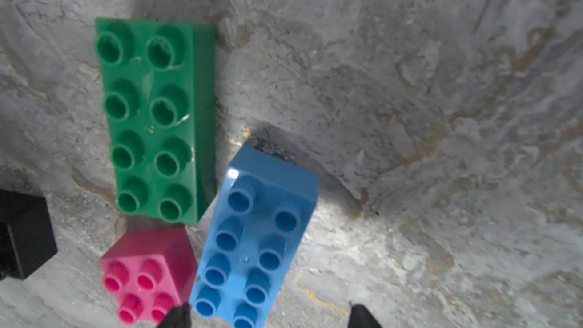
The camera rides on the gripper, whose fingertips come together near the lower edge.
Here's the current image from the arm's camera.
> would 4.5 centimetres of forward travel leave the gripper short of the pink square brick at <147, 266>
no
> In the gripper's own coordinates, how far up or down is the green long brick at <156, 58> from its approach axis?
7.2 centimetres up
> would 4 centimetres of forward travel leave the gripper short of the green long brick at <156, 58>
no
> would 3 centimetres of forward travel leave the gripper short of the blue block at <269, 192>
no
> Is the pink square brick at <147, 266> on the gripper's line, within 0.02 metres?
no
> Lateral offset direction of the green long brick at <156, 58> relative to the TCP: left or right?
left
